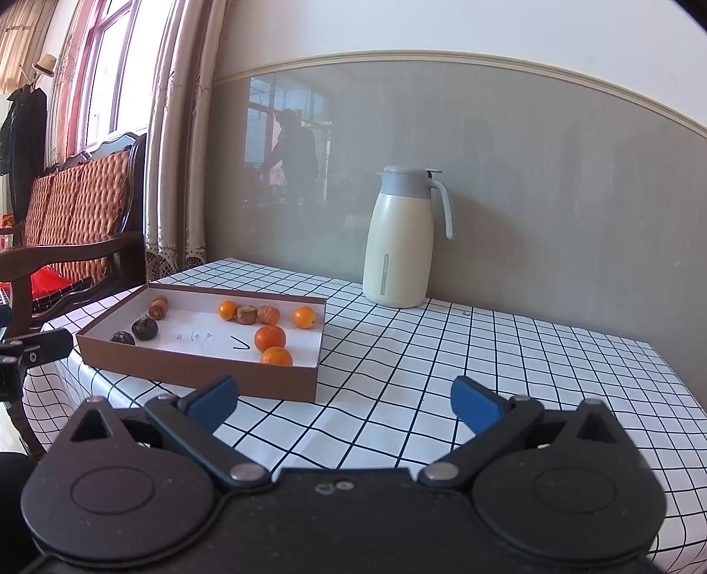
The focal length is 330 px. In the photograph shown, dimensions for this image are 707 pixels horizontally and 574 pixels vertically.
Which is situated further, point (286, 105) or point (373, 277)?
point (286, 105)

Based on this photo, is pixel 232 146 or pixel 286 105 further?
pixel 232 146

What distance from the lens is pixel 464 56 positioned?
21.82 inches

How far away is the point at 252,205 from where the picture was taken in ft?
2.842

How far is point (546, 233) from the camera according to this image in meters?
0.607

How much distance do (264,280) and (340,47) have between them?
0.624m

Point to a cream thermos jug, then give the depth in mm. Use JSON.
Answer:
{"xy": [400, 238], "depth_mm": 605}

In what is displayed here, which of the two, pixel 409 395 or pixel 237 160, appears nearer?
pixel 409 395

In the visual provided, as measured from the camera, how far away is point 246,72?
2.489ft

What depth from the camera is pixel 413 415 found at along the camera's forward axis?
349 millimetres

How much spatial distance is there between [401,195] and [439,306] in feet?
0.799

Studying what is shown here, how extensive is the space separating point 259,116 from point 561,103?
2.503 ft

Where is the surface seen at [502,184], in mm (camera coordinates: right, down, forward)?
(330, -247, 617)

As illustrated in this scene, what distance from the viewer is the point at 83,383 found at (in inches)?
13.38

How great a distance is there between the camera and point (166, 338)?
44.3 cm

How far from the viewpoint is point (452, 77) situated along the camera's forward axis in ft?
1.911

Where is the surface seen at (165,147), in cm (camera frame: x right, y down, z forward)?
(-50.2, -42.5, 74.4)

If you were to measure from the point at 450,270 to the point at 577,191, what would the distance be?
1.144 feet
